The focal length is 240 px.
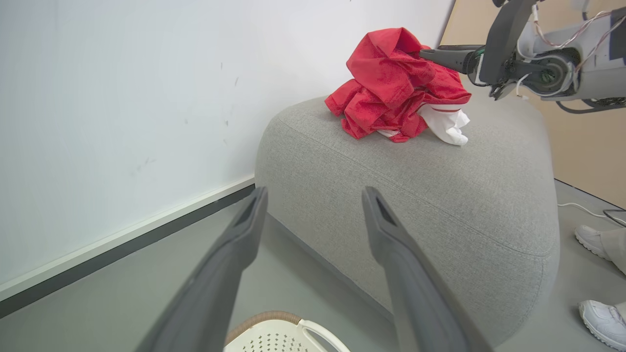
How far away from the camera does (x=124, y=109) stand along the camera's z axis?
1.264ft

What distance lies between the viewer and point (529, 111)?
2.377ft

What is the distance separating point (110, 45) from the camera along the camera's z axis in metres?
0.332

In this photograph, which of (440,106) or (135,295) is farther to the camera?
(135,295)

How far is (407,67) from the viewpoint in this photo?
35.0cm

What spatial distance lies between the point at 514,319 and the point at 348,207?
0.892 ft

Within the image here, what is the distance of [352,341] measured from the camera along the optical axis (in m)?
0.461

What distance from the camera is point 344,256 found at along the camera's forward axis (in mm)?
430

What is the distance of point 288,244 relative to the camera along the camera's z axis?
0.612 m

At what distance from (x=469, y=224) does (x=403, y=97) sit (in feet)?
0.675

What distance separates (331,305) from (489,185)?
0.383 meters

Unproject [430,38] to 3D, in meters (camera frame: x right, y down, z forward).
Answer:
(0.610, -0.784, 1.210)

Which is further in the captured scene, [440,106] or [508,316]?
[440,106]

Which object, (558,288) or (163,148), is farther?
(558,288)

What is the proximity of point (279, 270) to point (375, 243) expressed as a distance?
0.506 m

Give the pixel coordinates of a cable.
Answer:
(592, 212)

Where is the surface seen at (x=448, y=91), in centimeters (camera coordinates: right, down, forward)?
(22.2, -15.8, 38.3)

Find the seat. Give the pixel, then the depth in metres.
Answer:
(440,195), 0.338 metres

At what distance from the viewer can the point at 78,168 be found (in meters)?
0.372
